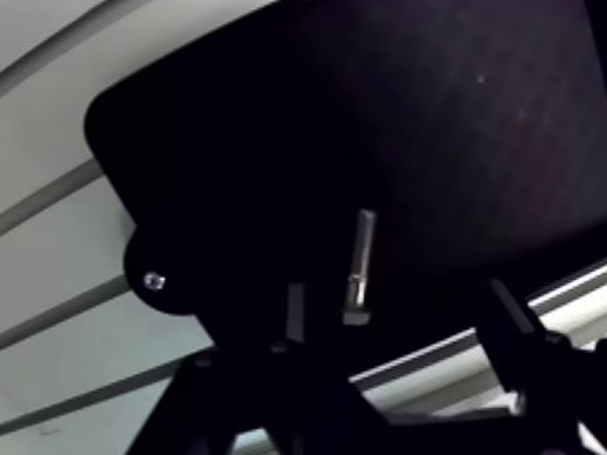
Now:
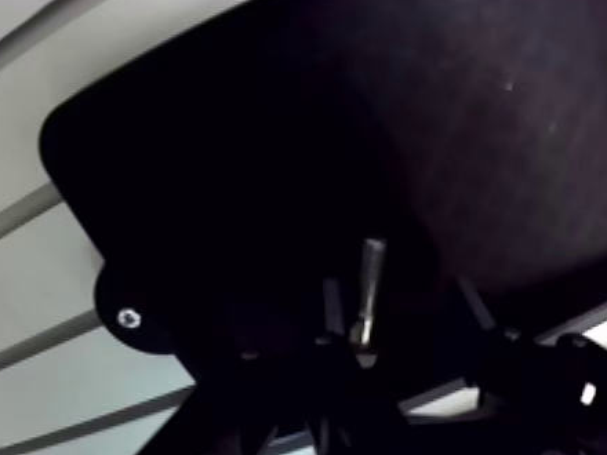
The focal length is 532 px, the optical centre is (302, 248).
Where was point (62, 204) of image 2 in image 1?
[101, 178]
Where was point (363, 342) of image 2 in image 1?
[358, 302]
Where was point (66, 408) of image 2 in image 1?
[91, 372]
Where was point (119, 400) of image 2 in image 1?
[140, 363]
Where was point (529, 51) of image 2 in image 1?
[497, 49]
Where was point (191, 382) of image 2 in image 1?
[209, 344]
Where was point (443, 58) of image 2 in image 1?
[423, 55]
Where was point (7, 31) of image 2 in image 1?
[57, 29]
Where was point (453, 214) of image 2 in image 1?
[435, 189]
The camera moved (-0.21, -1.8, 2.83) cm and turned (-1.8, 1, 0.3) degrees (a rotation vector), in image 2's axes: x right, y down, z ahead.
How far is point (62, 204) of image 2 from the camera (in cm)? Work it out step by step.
Match in image 1: (101, 178)
Lens distortion: too large to triangulate
Depth by eye ≈ 16.7 cm
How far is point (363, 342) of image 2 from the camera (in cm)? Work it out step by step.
Match in image 1: (358, 302)
Lens distortion: small
With the camera's turn undone = (358, 302) rotated by (1.8, -1, -0.3) degrees = (349, 285)
Parallax in y = 285 - 342 = -57 px
Pixels from centre = 285 - 248 = 37 px
Depth = (focal length * move down - pixels from centre * move ahead) / parallax = (532 * (-1.8) - 37 * 2.83) / (-57) = (-957.6 - 104.71) / (-57) = -1062.31 / (-57) = 18.6 cm
